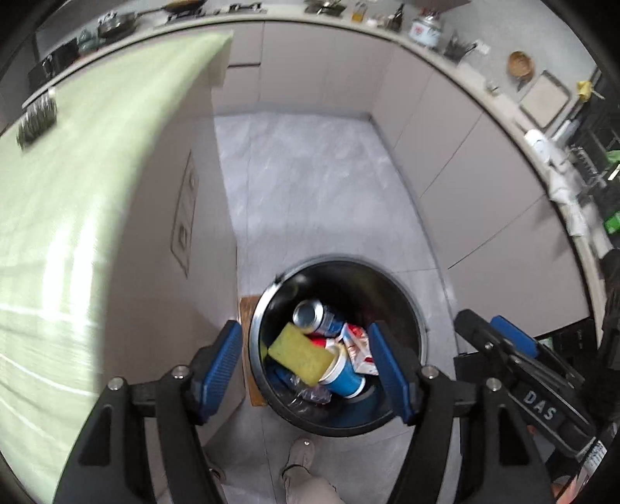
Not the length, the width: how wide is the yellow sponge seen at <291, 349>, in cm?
Just about 5.7 cm.
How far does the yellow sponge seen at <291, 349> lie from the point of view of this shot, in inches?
Estimated at 14.0 in.
